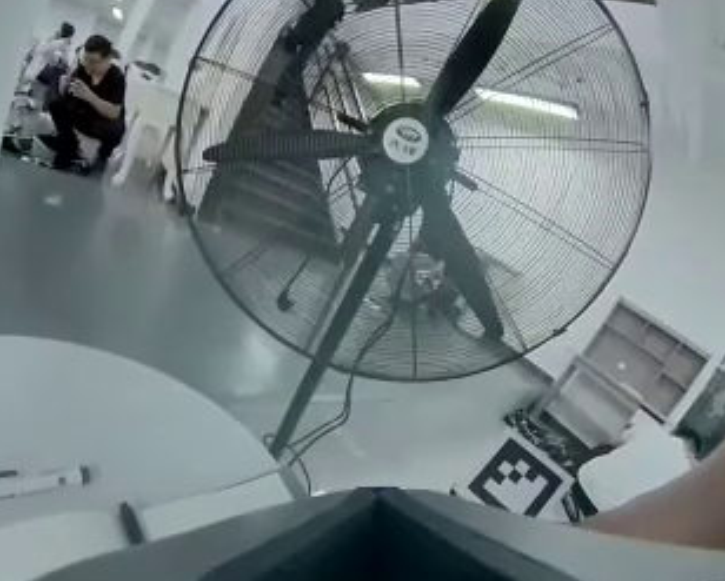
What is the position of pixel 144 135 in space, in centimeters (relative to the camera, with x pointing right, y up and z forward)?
(-178.2, 128.4, 252.8)

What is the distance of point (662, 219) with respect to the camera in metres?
2.446

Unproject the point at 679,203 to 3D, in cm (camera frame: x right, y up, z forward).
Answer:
(268.9, 76.7, 237.2)

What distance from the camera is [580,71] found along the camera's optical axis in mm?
440

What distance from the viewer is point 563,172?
48.5 cm

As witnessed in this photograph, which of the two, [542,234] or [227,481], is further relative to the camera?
[542,234]

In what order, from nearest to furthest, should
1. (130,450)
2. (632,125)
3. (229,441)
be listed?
(130,450)
(229,441)
(632,125)

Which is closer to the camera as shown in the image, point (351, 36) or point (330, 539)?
point (330, 539)

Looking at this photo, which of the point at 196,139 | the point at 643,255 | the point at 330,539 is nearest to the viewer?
the point at 330,539

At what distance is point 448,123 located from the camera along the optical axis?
1.655ft

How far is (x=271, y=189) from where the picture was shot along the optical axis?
57.2cm

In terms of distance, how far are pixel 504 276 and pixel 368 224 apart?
241mm

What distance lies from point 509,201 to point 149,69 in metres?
3.415

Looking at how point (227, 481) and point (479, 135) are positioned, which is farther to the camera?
point (479, 135)

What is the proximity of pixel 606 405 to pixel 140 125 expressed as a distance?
14.143ft

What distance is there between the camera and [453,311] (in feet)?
1.915

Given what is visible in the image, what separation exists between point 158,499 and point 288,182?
1.568 feet

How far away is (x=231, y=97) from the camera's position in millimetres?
529

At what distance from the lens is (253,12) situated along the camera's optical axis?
0.483 metres

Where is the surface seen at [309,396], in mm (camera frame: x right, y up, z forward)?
(-119, -236, 764)

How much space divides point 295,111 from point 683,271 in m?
3.187

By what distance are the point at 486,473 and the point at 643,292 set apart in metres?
3.106

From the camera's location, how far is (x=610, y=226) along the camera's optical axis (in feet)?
1.591
